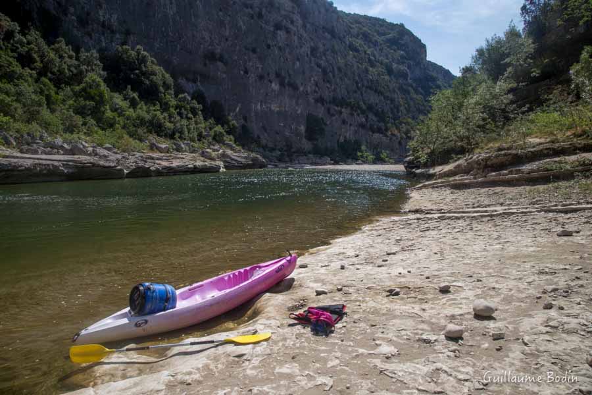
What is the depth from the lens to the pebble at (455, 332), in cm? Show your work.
Edge pixels: (443, 331), (464, 331)
Actual span across the line of sight ~ 21.7 cm
Apparent span = 464 - 443 = 21 px
Focal length ~ 320 px
Depth = focal length * actual span / apparent span = 320 * 21.7 / 21 = 330.7 cm
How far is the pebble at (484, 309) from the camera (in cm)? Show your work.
Edge pixels: (472, 308), (496, 308)
Actual span across the line of sight ~ 28.3 cm
Apparent span = 496 - 472 = 24 px
Depth = focal length * actual span / apparent span = 320 * 28.3 / 24 = 377.3 cm
